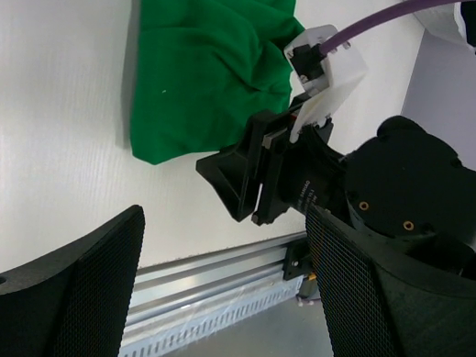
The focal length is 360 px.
[request] how far is the green cloth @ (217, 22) in front of gripper along the direction its pointing
Give it in centimeters. Round it. Leave out the unit.
[reply] 23
[request] Are the gripper and the green cloth aligned to within 5cm? (Y/N)
[reply] Y.
